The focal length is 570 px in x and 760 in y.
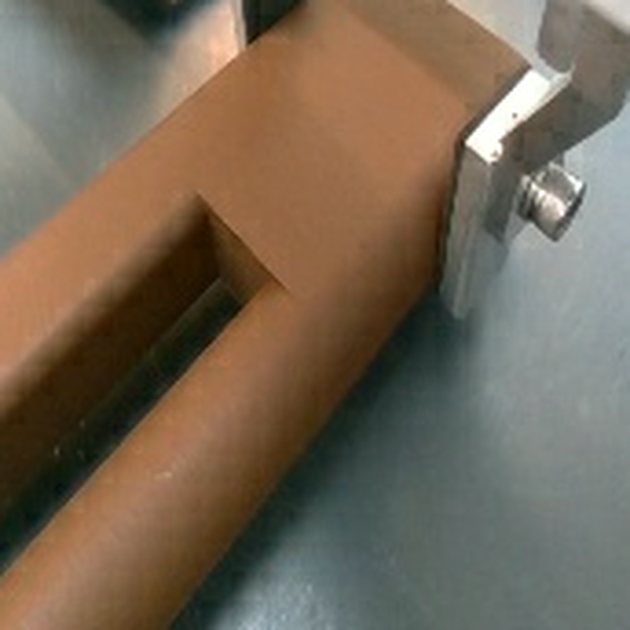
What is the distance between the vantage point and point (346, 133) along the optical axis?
0.422 feet

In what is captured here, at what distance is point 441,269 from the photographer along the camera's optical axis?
0.449 ft

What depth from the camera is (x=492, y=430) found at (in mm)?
134

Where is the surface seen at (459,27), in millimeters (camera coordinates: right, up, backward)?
(37, 56, -143)

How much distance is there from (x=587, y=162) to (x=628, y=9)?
0.365 ft

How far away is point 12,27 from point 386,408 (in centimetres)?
16.7

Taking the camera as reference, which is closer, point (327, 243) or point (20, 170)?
point (327, 243)

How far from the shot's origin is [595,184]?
163mm

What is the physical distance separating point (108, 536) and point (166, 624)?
0.019 m

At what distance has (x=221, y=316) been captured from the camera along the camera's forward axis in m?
0.148

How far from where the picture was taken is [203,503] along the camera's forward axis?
104mm

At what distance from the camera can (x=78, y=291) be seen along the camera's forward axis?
117mm

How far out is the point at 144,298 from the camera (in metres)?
0.125

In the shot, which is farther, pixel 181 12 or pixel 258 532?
pixel 181 12

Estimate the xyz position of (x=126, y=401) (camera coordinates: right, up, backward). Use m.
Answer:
(-0.045, -0.015, -0.140)

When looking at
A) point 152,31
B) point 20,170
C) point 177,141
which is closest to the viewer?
point 177,141

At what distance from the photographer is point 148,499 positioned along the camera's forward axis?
102 millimetres

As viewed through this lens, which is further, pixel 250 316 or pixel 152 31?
pixel 152 31

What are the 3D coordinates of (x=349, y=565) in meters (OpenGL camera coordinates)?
(0.008, -0.040, -0.123)

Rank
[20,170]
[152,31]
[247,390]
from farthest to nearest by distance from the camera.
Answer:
[152,31], [20,170], [247,390]

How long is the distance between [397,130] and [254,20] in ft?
0.152

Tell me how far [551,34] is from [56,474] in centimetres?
12.5

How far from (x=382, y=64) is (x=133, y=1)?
113 millimetres
